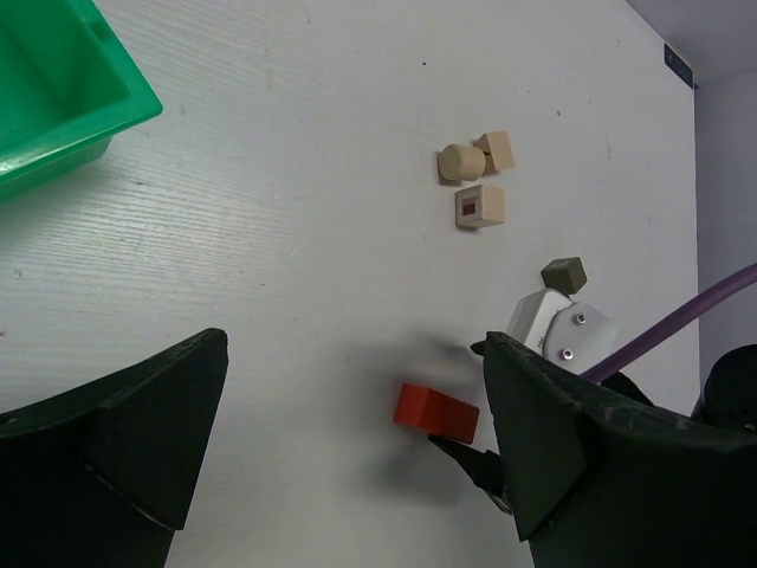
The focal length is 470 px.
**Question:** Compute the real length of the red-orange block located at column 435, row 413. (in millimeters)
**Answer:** 64

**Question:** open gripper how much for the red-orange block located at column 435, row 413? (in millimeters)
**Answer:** 30

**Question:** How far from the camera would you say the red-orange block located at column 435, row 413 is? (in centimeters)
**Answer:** 34.1

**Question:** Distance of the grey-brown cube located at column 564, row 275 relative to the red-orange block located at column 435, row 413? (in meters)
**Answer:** 0.211

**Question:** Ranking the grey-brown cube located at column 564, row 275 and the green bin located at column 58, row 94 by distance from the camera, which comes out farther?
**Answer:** grey-brown cube

